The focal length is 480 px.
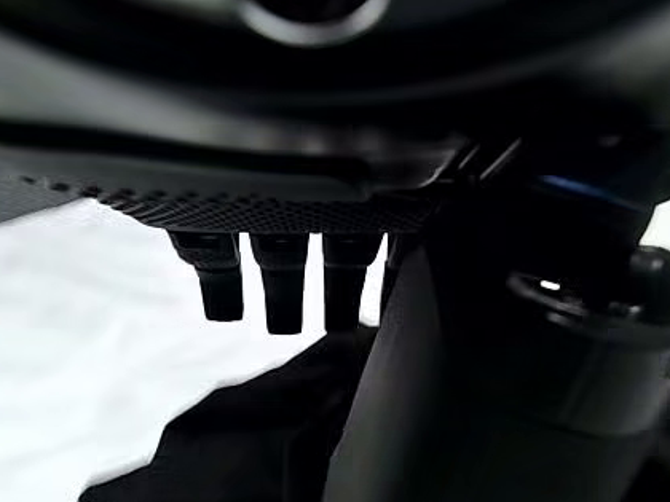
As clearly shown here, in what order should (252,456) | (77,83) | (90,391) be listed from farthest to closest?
1. (90,391)
2. (252,456)
3. (77,83)

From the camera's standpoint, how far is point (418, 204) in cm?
7.8

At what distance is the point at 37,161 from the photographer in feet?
0.210

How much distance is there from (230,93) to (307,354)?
0.149m

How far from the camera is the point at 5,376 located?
0.871 ft

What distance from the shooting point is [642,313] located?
5.7 centimetres

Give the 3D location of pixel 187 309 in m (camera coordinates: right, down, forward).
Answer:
(-0.099, 0.040, 0.320)

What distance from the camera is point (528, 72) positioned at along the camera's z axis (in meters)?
0.055

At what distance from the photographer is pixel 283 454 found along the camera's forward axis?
15.4 centimetres

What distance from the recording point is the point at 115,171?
0.066m

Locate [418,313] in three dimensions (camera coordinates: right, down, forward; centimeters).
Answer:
(1.1, 0.8, 6.3)

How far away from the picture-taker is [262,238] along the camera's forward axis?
11.4 centimetres

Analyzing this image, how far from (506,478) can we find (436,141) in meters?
0.044

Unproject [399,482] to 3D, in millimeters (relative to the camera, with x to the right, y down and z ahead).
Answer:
(9, 32, 64)

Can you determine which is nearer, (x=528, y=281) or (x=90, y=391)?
(x=528, y=281)

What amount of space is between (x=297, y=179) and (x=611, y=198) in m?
0.041

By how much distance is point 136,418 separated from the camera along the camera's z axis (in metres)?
0.226

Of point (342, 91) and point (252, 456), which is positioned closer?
point (342, 91)

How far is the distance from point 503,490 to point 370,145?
1.88 inches

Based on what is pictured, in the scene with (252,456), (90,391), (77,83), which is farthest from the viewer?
(90,391)

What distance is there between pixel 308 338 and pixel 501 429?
0.741 ft

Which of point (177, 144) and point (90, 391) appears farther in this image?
point (90, 391)

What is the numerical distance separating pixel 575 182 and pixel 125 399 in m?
0.239
